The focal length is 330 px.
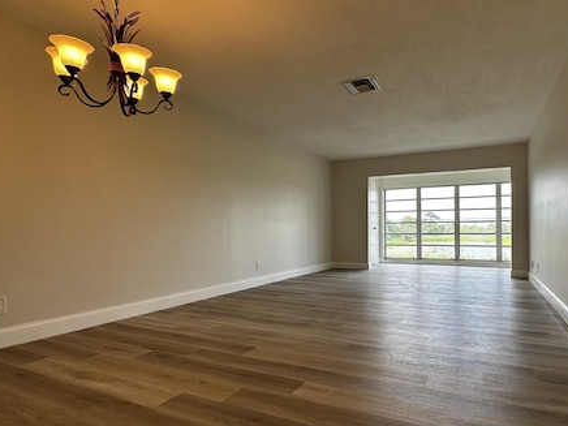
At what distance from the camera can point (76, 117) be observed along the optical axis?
341 cm

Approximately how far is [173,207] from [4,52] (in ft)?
6.26

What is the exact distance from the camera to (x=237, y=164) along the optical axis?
5179 millimetres

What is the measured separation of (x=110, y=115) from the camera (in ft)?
12.0

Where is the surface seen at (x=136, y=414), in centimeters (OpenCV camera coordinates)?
(-70, 100, 169)

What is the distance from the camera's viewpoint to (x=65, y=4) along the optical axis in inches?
110

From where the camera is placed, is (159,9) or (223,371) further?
(159,9)

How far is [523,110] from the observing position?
159 inches

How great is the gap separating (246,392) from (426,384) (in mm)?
1016

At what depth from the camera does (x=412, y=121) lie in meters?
4.75

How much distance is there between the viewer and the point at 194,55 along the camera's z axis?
3.39m

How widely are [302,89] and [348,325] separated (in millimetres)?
2731

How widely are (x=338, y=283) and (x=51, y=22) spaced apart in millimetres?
4561

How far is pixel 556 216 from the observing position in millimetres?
3075

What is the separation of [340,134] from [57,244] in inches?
163

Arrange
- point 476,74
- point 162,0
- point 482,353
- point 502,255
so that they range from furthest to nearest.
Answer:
point 502,255, point 476,74, point 162,0, point 482,353

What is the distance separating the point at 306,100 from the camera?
429 cm

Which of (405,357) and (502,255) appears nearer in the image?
(405,357)

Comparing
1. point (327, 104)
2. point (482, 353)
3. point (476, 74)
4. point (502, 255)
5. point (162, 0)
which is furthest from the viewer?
point (502, 255)

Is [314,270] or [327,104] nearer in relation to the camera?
[327,104]

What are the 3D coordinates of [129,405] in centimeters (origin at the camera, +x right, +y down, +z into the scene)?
(-77, 100, 179)

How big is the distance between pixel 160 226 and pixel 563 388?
13.0ft

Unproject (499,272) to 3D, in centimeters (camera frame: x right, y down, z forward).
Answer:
(437, 121, 588)
